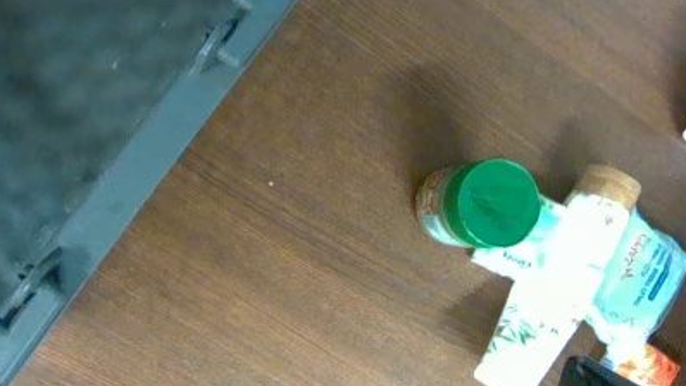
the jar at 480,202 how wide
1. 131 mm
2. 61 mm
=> 2
